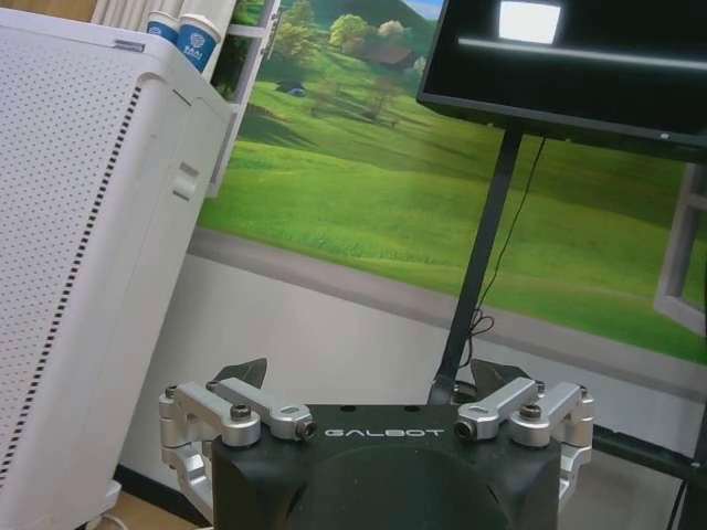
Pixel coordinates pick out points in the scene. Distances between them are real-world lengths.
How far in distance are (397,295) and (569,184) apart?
506 millimetres

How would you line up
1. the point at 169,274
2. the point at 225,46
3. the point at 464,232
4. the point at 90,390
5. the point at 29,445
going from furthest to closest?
the point at 225,46 > the point at 464,232 > the point at 169,274 > the point at 90,390 > the point at 29,445

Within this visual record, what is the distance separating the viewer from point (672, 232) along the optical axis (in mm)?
1001

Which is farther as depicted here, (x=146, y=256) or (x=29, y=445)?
(x=146, y=256)

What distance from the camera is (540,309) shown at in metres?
1.039

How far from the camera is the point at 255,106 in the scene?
4.161 ft

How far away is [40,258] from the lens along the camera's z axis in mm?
770

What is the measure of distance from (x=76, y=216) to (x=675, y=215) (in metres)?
1.276

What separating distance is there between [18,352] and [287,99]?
35.61 inches

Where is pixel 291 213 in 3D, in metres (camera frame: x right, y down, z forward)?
(-0.156, -0.151, 1.203)

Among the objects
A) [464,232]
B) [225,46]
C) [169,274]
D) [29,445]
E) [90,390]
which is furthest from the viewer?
[225,46]

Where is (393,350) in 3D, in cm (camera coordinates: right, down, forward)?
(11.8, 21.0, 109.8)

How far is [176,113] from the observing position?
0.859m

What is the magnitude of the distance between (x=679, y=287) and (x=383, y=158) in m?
0.771

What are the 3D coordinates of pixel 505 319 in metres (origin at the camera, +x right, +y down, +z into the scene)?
(0.386, 0.126, 1.054)

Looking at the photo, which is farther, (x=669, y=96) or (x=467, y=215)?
(x=467, y=215)

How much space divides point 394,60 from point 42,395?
3.726ft

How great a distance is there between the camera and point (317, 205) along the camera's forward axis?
1189mm

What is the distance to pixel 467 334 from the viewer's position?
0.951m

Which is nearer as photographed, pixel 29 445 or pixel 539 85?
pixel 29 445

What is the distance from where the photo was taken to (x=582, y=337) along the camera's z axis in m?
1.012

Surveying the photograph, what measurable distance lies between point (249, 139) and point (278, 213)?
0.247 m

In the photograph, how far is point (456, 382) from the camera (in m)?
0.948
